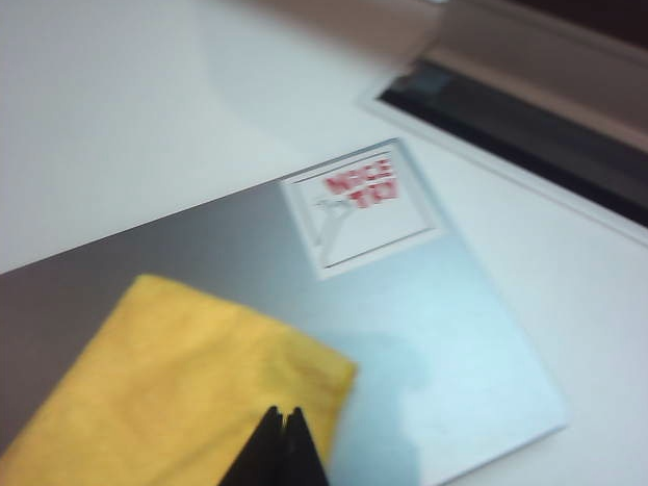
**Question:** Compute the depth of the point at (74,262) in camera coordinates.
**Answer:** About 0.325 m.

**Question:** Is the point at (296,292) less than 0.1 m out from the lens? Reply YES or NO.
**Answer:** NO

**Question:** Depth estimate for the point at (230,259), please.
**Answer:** Around 0.316 m.

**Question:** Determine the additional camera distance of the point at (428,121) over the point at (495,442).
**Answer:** Looks like 0.145 m.

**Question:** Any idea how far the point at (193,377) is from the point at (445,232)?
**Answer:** Roughly 0.178 m in a straight line.

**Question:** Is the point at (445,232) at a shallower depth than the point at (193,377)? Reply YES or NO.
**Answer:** NO

